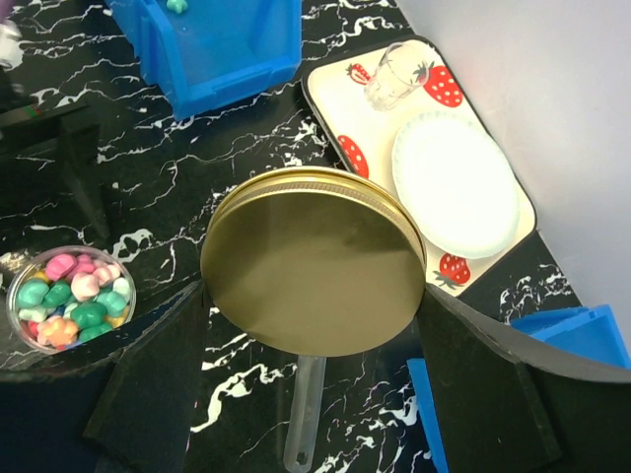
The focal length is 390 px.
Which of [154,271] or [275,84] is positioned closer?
[154,271]

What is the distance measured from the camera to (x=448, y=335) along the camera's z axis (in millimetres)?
114

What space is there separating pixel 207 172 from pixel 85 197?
136 mm

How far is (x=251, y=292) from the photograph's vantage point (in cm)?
14.1

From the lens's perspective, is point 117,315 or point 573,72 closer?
point 117,315

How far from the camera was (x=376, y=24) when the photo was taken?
0.585m

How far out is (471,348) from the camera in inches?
3.78

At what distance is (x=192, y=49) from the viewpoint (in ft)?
1.472

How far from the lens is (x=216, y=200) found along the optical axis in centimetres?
41.3

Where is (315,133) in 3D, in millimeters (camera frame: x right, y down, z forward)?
(-4, -135, 487)

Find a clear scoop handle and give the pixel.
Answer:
(304, 415)

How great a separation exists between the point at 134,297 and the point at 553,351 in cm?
31.0

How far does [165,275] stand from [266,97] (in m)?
0.247

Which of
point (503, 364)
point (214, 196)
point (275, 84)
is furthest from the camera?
point (275, 84)

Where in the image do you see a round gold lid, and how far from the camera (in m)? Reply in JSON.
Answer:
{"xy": [314, 260], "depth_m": 0.131}

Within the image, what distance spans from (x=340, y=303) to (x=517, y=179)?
0.556 m

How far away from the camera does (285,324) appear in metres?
0.150

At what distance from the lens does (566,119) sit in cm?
50.8

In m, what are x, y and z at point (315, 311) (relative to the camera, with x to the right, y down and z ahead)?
(-0.001, 0.027, 0.145)
